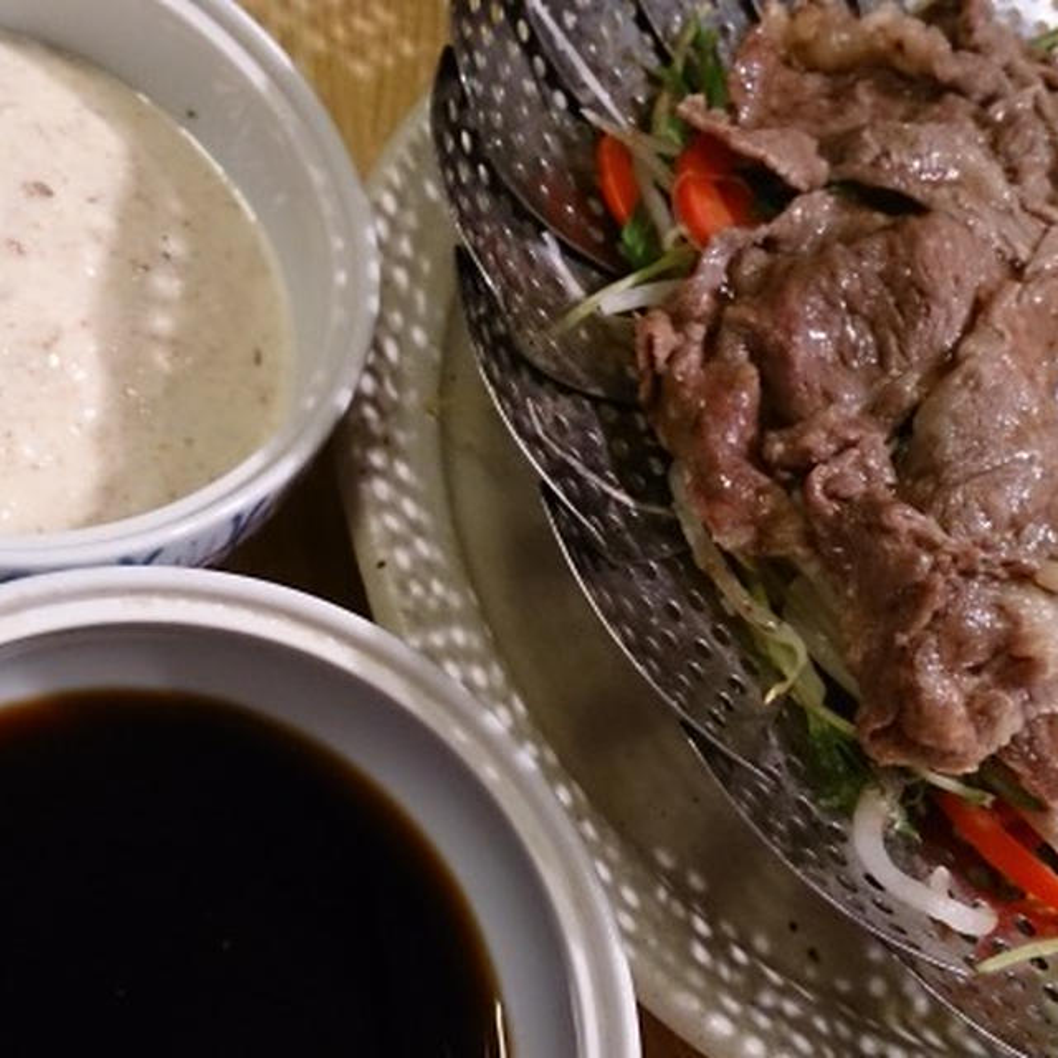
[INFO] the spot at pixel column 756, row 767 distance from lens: 48.8 centimeters.
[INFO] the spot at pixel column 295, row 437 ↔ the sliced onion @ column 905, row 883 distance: 13.3 centimeters.
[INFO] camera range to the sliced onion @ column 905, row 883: 49.7 centimeters.
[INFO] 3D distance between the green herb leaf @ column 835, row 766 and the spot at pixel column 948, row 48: 14.4 centimeters.
